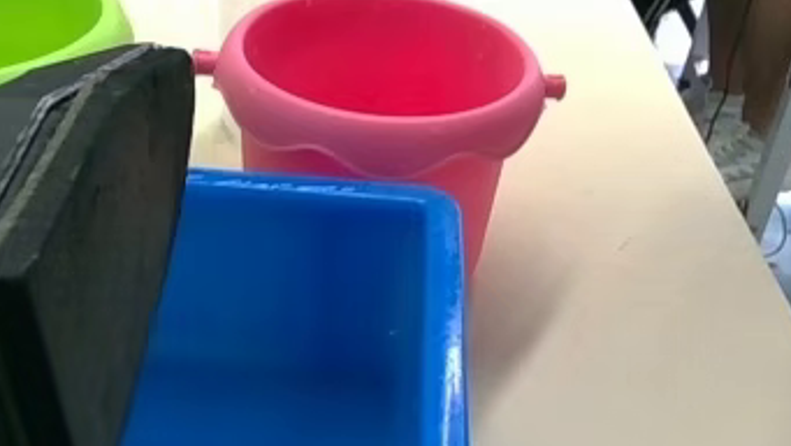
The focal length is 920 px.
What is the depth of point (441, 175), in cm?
28.3
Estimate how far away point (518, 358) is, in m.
0.322
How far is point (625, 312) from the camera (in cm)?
35.1
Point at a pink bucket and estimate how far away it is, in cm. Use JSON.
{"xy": [356, 84], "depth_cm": 36.5}
